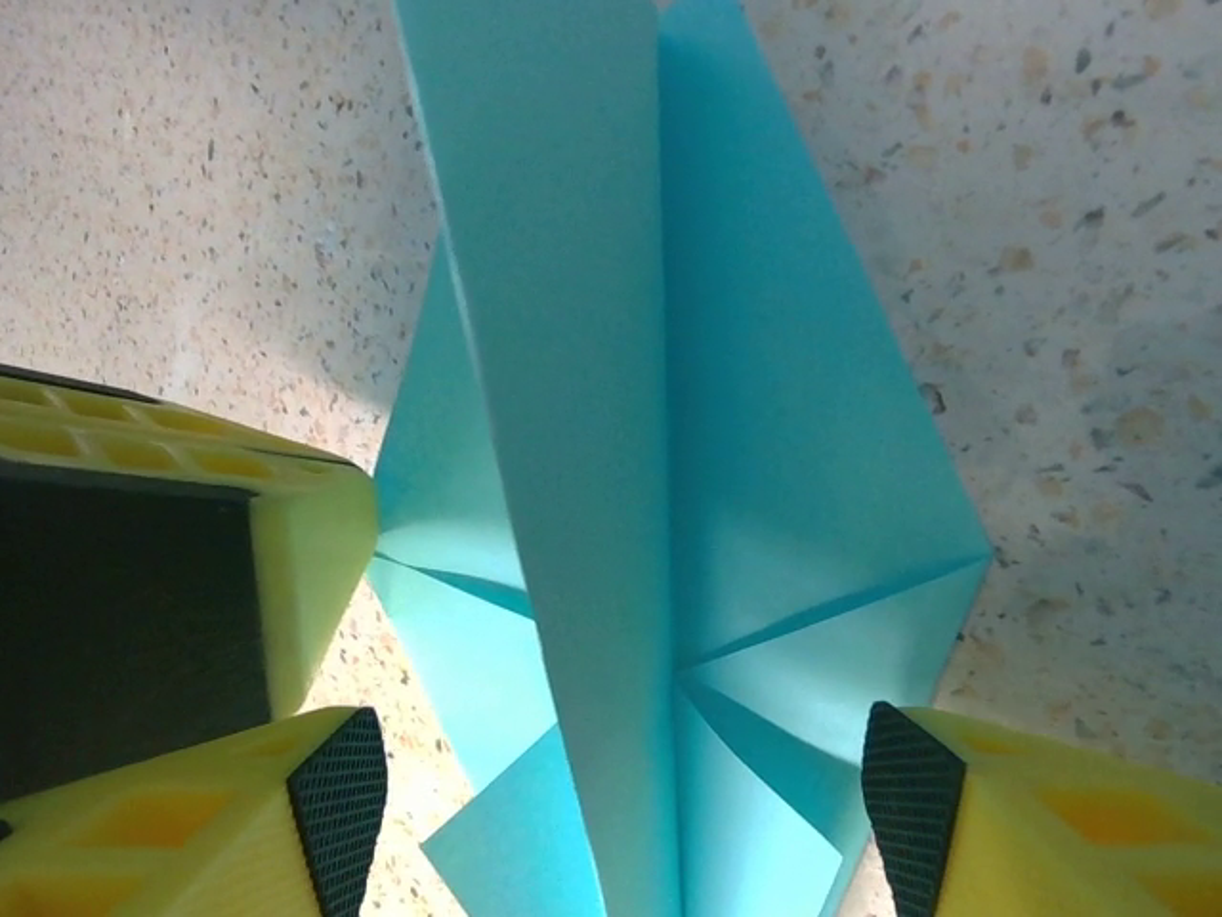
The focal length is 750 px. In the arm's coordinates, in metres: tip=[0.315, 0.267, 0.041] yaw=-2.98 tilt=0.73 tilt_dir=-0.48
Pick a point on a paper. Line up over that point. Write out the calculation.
Paper: pixel (680, 530)
Where the gripper would land: (741, 676)
Offset right in the picture: about -0.009 m
Offset up in the picture: about 0.023 m
Picture right, in the arm's axes = (cos(yaw), sin(yaw)) = (cos(-2.98), sin(-2.98)) = (-0.987, -0.161)
Picture up, in the arm's axes = (-sin(yaw), cos(yaw)) = (0.161, -0.987)
Move = offset right * picture right + offset up * picture up = -0.009 * (-0.987, -0.161) + 0.023 * (0.161, -0.987) = (0.013, -0.021) m
Target = tip + move = (0.315, 0.267) + (0.013, -0.021) = (0.328, 0.246) m
Distance to move = sqrt(0.013^2 + (-0.021)^2) = 0.025 m
Lined up before the move (within 0.02 m)? 0.025 >= 0.02, so no
